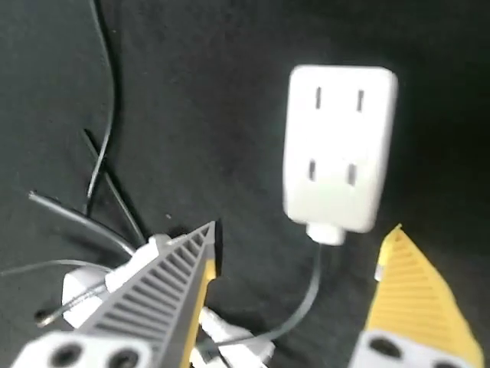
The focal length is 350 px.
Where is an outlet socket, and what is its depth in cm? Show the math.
Pixel: (340, 146)
Edges: (330, 244), (344, 66)
Size in pixels = sqrt((344 - 330)**2 + (244 - 66)**2) = 179 px
Actual size ~ 5.9 cm
Depth = focal length * actual size / size in pixels = 350 * 5.9 / 179 = 11.5 cm
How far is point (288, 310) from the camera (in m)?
0.157
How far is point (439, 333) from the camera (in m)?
0.077
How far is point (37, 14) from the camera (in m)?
0.212
